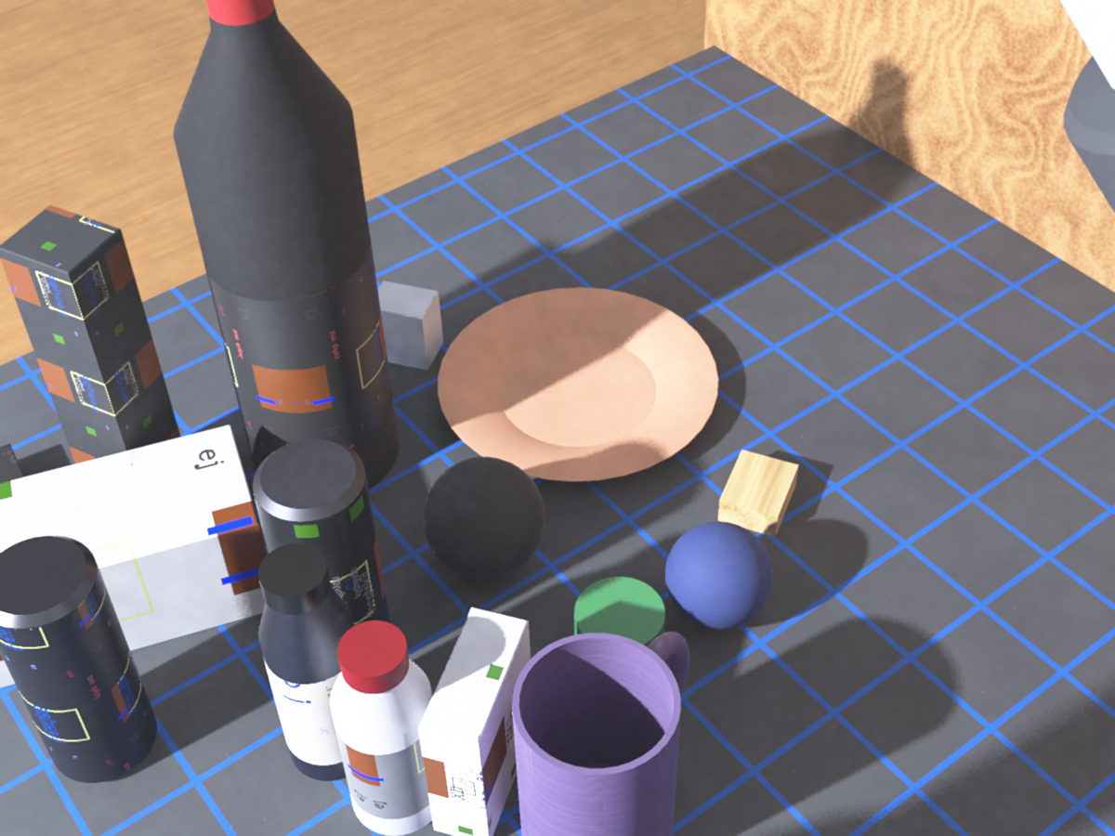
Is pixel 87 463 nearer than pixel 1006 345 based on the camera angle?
Yes

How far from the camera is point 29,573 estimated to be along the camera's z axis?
660 mm

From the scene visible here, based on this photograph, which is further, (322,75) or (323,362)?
(323,362)

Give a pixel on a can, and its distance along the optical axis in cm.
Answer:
(72, 659), 66.7 cm

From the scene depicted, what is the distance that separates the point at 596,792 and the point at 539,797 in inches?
1.33

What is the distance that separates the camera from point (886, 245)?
40.24 inches

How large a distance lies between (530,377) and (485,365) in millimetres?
29

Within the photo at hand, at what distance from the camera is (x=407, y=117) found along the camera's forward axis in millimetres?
2292

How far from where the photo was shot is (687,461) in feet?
2.90

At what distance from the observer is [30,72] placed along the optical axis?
7.892 feet

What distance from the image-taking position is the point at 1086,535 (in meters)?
0.84

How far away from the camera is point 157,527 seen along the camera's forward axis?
0.76 meters

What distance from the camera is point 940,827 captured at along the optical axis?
710mm

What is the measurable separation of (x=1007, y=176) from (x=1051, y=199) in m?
0.04

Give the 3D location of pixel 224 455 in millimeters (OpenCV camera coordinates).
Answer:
(-178, 20, 796)

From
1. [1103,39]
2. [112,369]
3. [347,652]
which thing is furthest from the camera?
[112,369]

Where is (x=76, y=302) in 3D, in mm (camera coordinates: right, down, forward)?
(-235, -57, 727)

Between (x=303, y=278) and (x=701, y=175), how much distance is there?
0.42 meters
